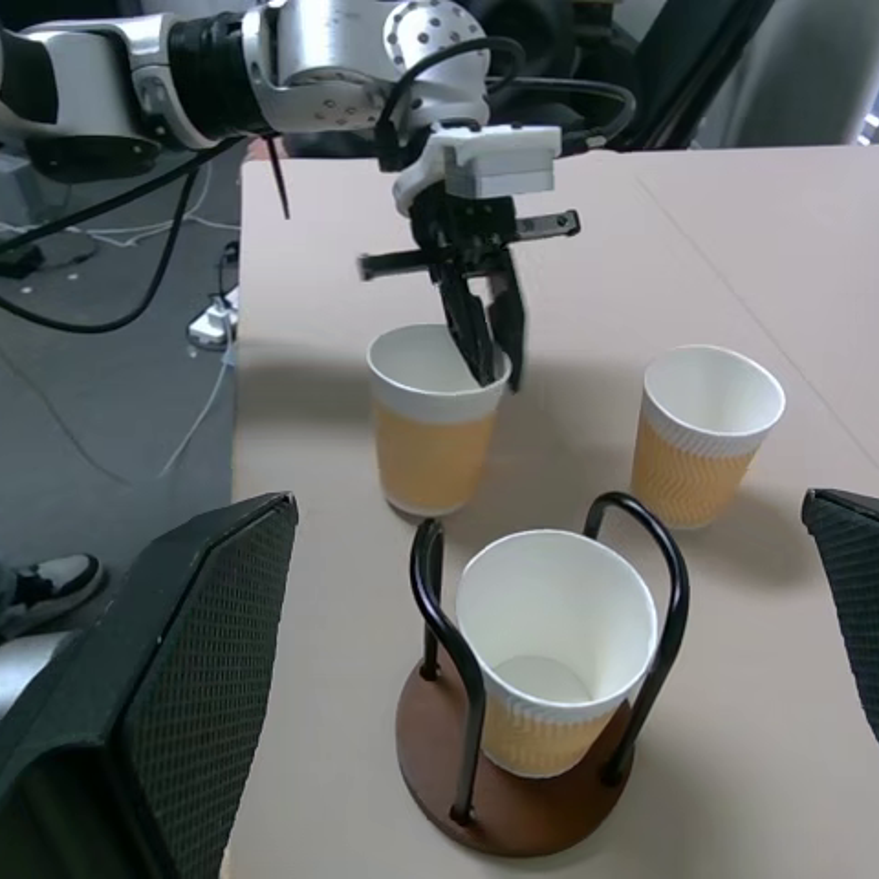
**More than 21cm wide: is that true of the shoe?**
no

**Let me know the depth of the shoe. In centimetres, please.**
Approximately 115.9cm.

